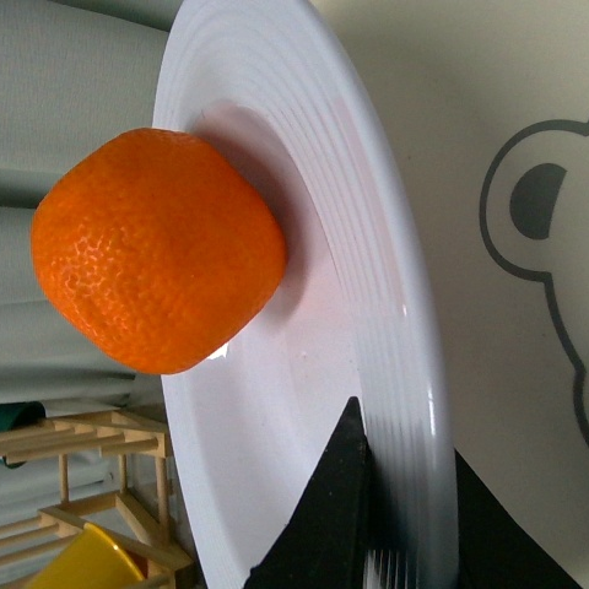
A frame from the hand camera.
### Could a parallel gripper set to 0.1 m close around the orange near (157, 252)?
yes

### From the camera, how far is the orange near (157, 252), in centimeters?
12.3

